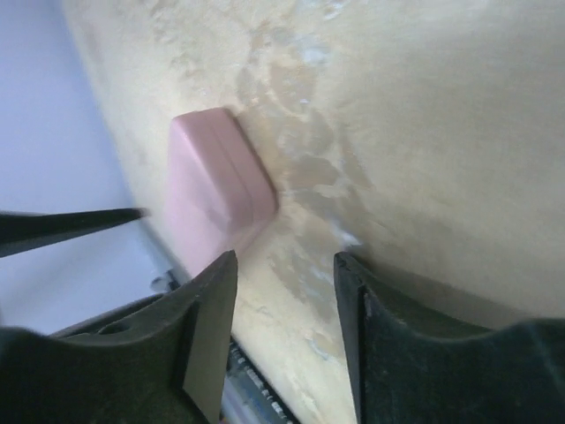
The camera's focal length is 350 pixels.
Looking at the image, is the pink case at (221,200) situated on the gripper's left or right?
left
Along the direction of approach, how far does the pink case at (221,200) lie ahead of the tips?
2.5 cm
